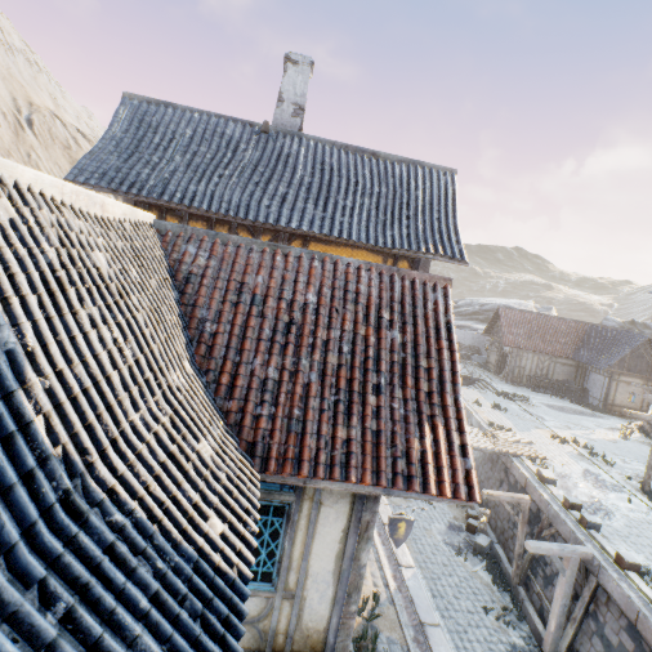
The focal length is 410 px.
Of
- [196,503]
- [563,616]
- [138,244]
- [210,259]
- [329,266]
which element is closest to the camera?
[196,503]

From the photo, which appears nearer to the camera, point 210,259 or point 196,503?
point 196,503

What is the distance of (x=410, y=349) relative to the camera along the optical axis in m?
6.90

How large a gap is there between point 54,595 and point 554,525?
48.7 ft

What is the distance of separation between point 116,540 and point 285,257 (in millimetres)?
5450

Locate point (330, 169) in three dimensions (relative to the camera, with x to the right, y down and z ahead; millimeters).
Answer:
(137, -4619, 11778)

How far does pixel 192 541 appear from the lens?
3.31 meters

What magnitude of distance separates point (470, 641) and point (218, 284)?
12325mm

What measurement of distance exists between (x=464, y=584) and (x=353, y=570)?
1030cm

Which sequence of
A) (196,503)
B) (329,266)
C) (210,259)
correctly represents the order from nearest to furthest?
(196,503) → (210,259) → (329,266)

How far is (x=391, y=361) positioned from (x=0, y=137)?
7000cm

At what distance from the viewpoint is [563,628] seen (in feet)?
38.8

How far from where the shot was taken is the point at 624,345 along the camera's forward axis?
2921 cm

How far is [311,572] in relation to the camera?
6193 mm

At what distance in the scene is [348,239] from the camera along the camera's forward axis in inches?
408

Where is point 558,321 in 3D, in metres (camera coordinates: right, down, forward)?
(20.06, -0.52, 35.26)

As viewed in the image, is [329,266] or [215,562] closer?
[215,562]

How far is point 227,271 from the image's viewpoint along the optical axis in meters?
7.00

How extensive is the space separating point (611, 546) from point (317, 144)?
14.3m

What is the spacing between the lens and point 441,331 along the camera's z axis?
7.19m

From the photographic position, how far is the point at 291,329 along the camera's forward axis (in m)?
6.62

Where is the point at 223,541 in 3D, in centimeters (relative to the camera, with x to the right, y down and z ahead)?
(-89, 186, 374)

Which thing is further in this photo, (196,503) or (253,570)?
(253,570)
